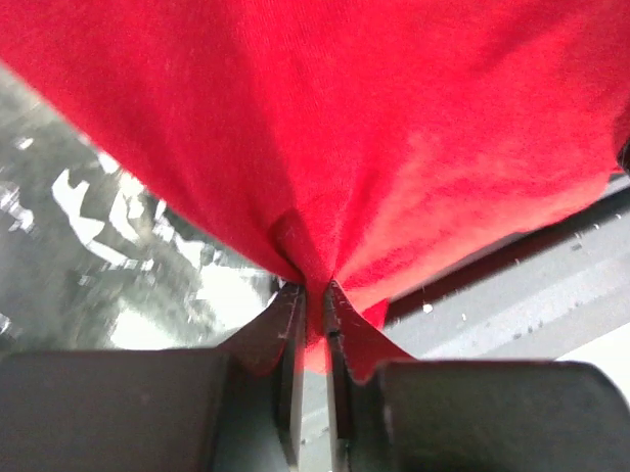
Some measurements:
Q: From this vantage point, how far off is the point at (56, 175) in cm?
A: Around 10.8 centimetres.
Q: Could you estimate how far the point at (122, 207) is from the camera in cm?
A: Around 11.9 centimetres.
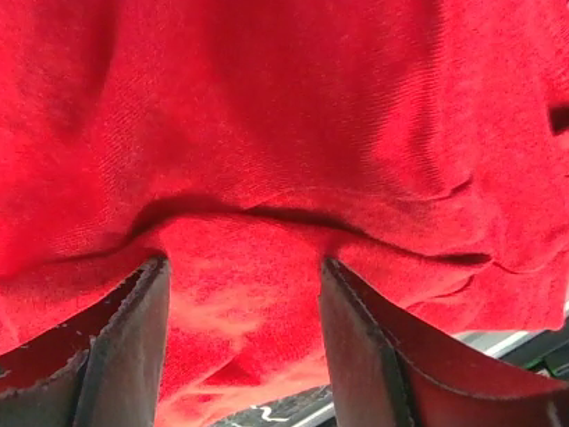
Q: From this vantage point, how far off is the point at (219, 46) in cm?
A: Around 11.6 centimetres.
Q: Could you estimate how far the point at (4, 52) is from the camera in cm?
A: Around 10.9 centimetres.
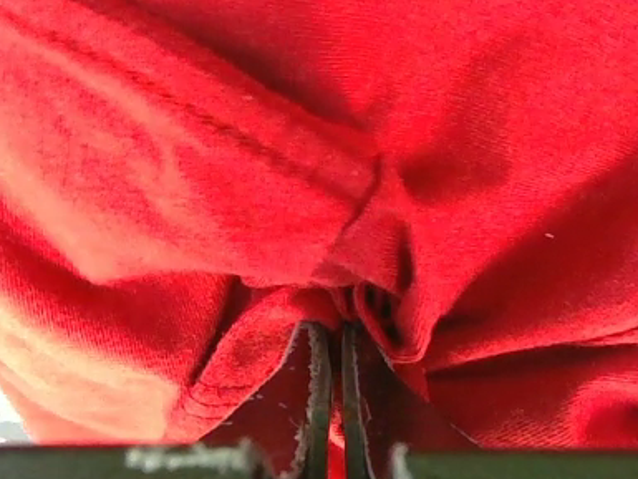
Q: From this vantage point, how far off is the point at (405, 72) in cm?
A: Around 10.2 centimetres.
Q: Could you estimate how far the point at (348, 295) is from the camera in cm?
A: Around 12.4 centimetres.
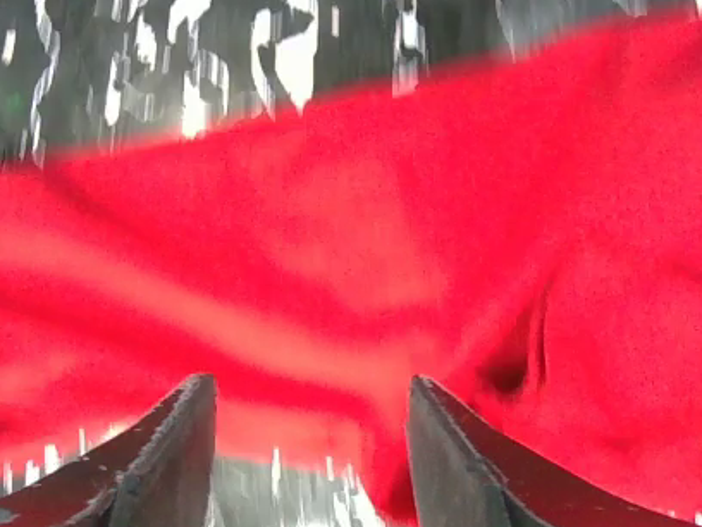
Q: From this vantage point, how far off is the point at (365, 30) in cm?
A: Around 26.2 centimetres.
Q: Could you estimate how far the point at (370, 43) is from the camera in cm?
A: Around 26.3 centimetres.
